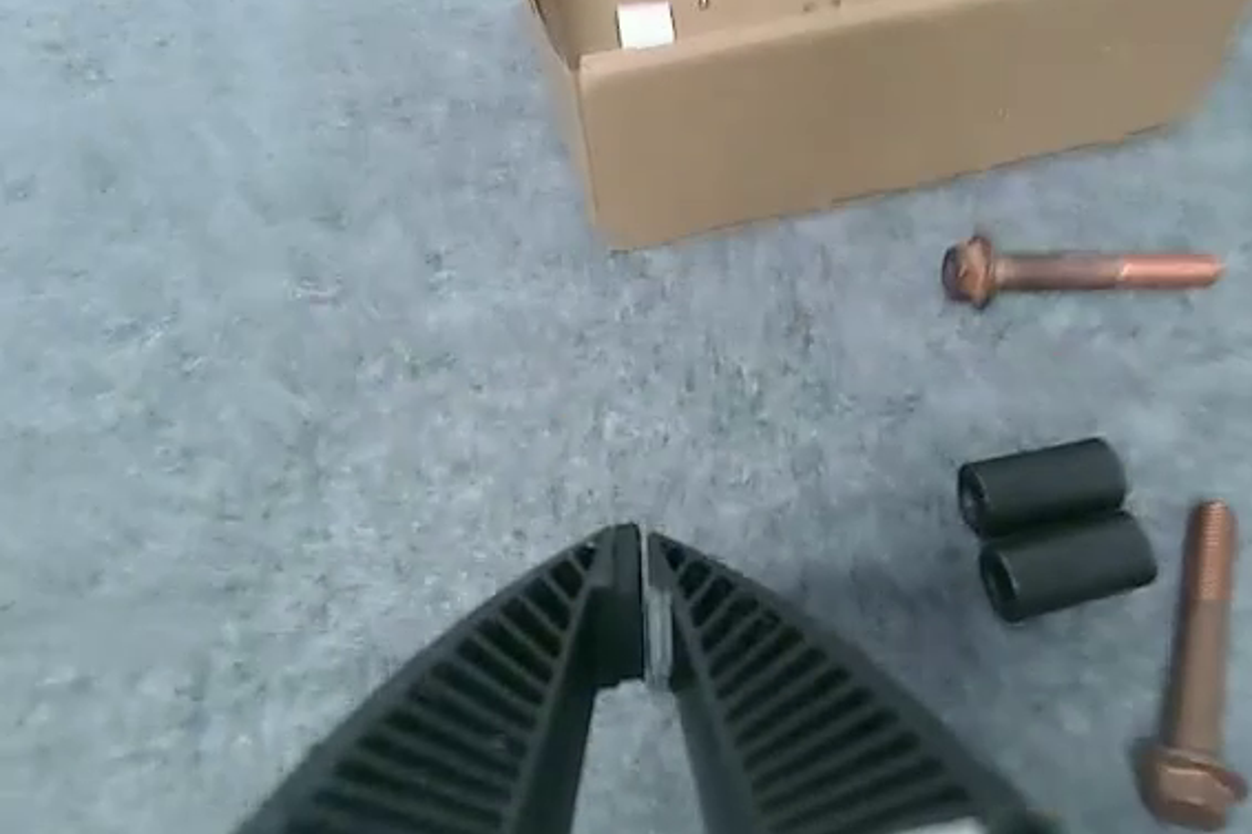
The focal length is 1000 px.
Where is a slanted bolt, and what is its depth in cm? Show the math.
Pixel: (1195, 660)
Opposite edges: (1181, 559), (1193, 829)
Apparent span = √((1193 − 1181)² + (829 − 559)²) = 270 px
Physical span ≈ 6.1 cm
Depth = focal length × physical span ÷ apparent span = 1000 × 6.1 ÷ 270 = 22.6 cm
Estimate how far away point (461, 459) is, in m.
0.253
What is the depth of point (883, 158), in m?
0.287
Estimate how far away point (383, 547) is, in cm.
24.0
